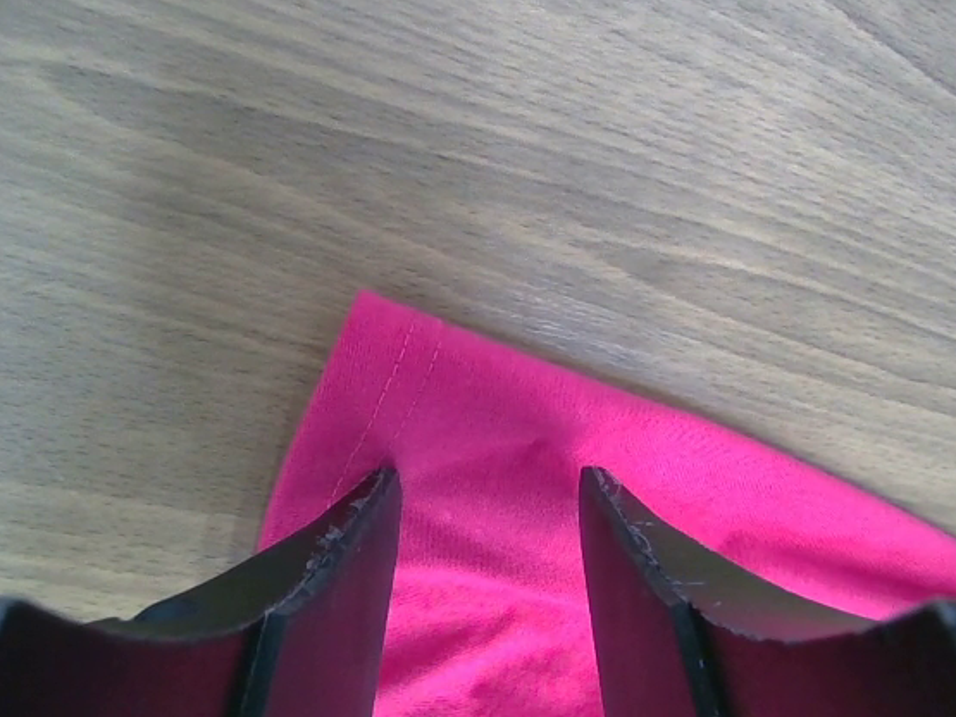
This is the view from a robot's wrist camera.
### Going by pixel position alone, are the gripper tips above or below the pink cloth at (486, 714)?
Above

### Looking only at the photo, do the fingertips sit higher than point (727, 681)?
Yep

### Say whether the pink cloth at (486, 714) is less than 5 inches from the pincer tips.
Yep

